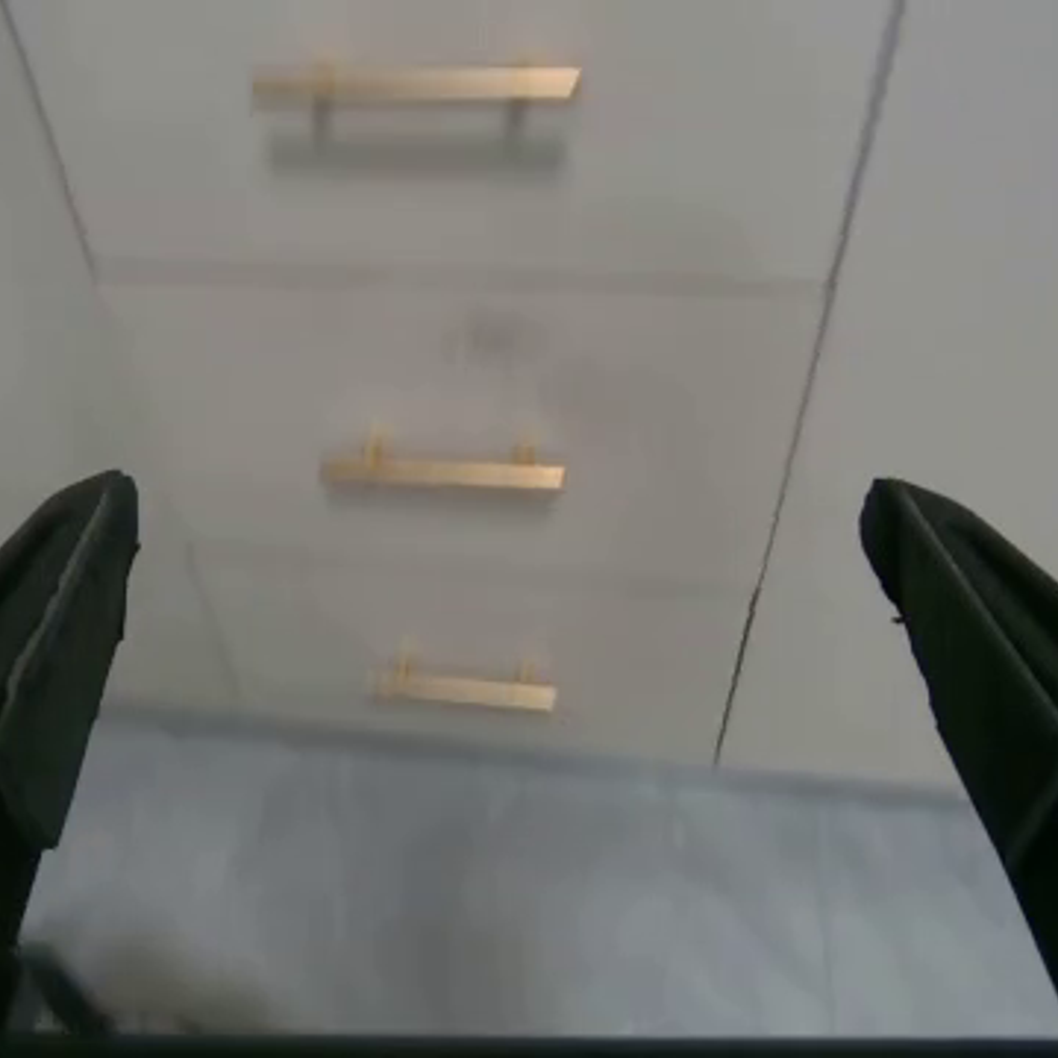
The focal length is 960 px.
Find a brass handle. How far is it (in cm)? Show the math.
Pixel: (404, 86)
Edge pixels: (254, 85), (577, 85)
Size in pixels = 577 - 254 = 323 px
Real size: about 14.9 cm
Depth = focal length * real size / size in pixels = 960 * 14.9 / 323 = 44.3 cm
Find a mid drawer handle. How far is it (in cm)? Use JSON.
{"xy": [521, 695], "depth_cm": 76.1}
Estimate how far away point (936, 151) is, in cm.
43.4
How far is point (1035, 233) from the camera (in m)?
0.454
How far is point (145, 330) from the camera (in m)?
0.582
